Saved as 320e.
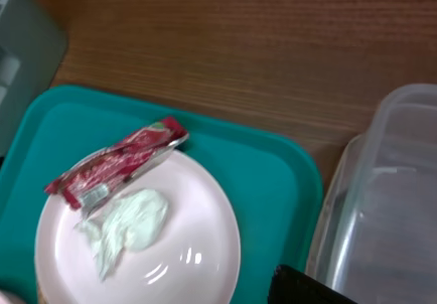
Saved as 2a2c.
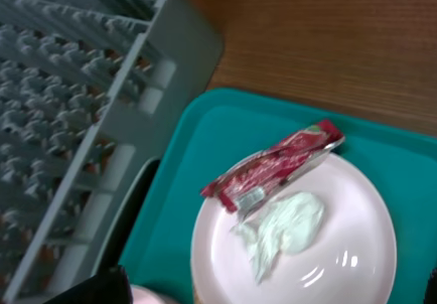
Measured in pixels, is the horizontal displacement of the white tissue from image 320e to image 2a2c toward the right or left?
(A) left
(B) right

B

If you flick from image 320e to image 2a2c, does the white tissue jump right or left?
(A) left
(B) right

B

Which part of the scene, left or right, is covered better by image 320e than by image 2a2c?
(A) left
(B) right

B

